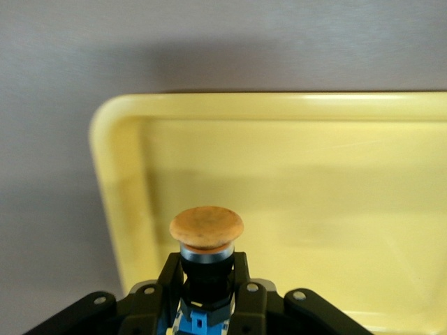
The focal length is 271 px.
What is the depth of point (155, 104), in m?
0.183
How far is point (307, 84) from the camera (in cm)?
18.8
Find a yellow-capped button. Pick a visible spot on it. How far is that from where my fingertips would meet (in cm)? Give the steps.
Where the fingertips would meet: at (207, 267), depth ≈ 16.4 cm
Yellow-capped button: at (206, 241), depth ≈ 12.6 cm
Forward = object depth − fingertip depth = 12.6 − 16.4 = -3.8 cm
Right of the fingertips ≈ 0.2 cm
Down from the fingertips ≈ -2.6 cm
Total distance = √(forward² + right² + down²) = √((-3.8)² + 0.2² + (-2.6)²) = 4.6 cm
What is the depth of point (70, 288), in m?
0.304
